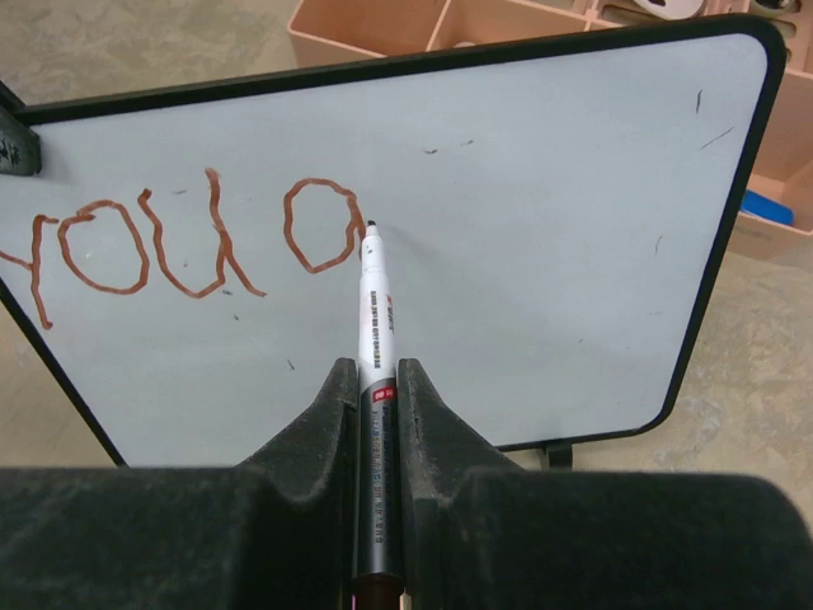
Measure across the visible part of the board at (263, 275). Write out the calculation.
Real span ~ 29.6 cm
Endpoints: (9, 306), (733, 219)
Apparent span = sqrt((733 - 9)**2 + (306 - 219)**2) = 729 px
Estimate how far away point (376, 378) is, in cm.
12.5
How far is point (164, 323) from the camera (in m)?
0.235
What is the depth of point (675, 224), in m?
0.219
